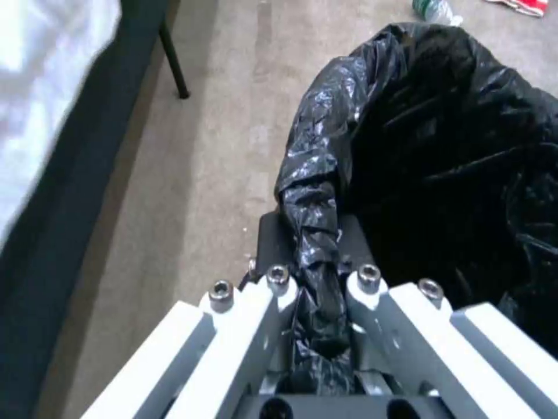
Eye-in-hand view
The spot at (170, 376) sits 0.070 metres from the camera.
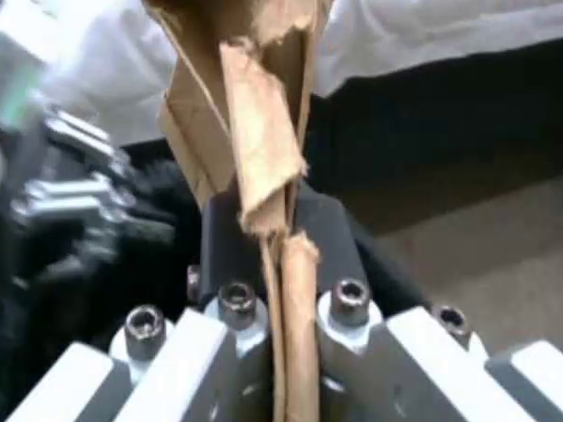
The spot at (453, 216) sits 0.986 metres from the camera.
